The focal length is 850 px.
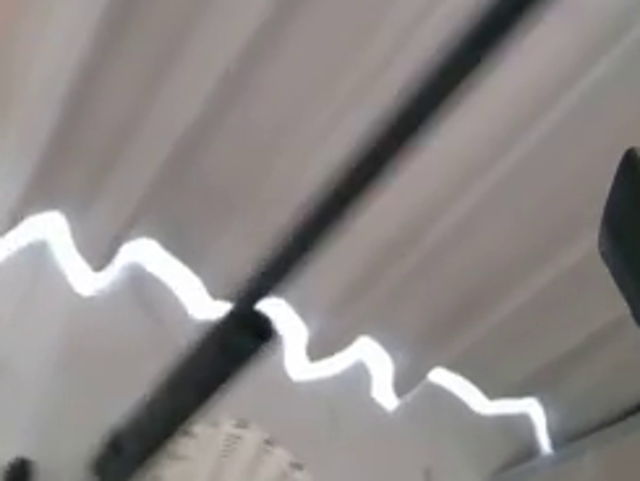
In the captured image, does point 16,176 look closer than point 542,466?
Yes

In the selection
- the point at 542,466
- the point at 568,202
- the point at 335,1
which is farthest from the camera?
the point at 542,466

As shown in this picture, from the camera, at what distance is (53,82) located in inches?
46.44

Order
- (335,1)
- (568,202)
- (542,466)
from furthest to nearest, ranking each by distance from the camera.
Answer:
1. (542,466)
2. (568,202)
3. (335,1)

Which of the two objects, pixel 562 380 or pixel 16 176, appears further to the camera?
pixel 562 380

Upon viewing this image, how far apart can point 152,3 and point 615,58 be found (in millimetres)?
627

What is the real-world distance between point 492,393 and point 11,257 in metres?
1.01

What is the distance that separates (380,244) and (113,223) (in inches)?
17.88

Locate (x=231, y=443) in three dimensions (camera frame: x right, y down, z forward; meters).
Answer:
(-0.101, 0.225, 0.939)

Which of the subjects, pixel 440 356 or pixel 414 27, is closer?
pixel 414 27

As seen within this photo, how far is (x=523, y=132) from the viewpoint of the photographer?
4.149ft

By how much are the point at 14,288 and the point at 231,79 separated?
1.732 ft

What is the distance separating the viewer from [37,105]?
1.21 m

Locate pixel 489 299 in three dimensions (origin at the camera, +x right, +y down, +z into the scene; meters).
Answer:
(0.301, 0.104, 1.567)

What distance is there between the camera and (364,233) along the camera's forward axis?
1.43 metres

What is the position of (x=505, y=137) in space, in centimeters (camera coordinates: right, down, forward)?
(27.0, -15.4, 127.3)

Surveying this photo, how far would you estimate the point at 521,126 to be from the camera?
4.120 ft

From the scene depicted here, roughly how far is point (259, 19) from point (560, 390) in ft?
3.54

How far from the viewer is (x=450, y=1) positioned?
3.581ft

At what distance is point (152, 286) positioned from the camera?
5.055ft

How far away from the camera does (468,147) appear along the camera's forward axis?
1.28m

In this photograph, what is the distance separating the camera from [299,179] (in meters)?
1.33

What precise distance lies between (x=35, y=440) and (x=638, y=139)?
99.4 cm
